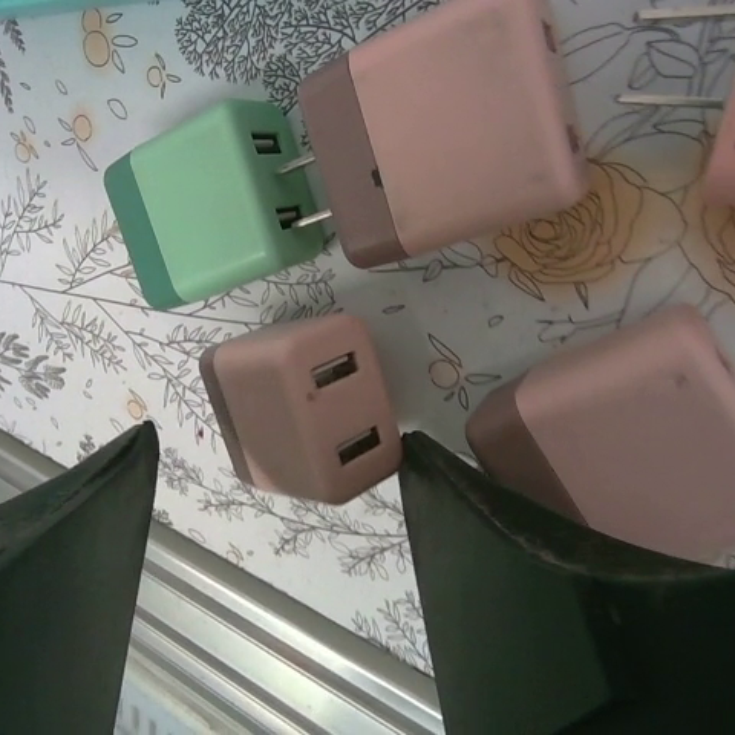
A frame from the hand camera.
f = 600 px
- What's the minimum gripper opening that fits around the teal triangle socket @ <205, 205>? Tell me briefly.
- The true width of the teal triangle socket @ <205, 205> is 48 millimetres.
